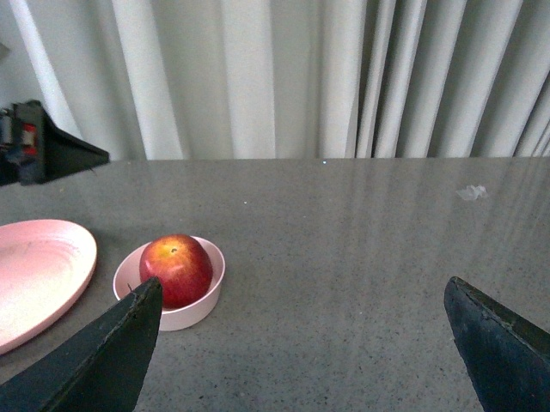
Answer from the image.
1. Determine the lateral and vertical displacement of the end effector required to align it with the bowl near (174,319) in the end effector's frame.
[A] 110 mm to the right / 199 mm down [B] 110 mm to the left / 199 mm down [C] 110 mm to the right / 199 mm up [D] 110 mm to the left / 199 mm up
[B]
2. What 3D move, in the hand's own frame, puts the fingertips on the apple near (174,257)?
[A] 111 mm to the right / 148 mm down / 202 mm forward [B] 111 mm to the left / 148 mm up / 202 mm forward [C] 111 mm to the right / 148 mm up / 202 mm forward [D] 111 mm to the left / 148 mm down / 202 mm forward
[D]
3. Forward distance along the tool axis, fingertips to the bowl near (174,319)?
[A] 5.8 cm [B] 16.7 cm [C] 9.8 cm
[B]
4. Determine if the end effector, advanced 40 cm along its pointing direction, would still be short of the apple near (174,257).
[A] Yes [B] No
[B]
